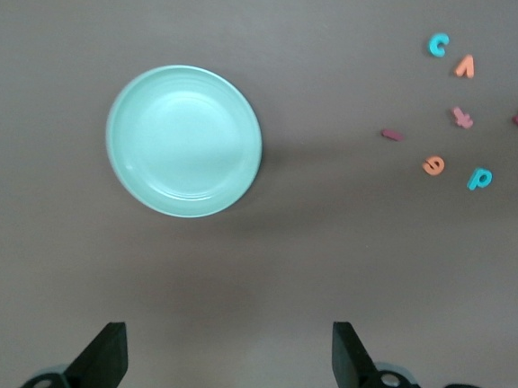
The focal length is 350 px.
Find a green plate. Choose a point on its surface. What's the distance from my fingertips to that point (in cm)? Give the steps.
Where the fingertips would meet: pixel (230, 329), depth ≈ 16.4 cm
Green plate: pixel (184, 139), depth ≈ 46.6 cm
Ahead = object depth - fingertip depth = 46.6 - 16.4 = 30.2 cm
Right of the fingertips ≈ -8.1 cm
Down from the fingertips ≈ -14.0 cm
Straight-line distance = √(ahead² + right² + down²) = √(30.2² + (-8.1)² + (-14.0)²) = 34.3 cm
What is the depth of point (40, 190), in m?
0.495
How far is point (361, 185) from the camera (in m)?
0.491
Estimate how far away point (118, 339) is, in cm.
14.0
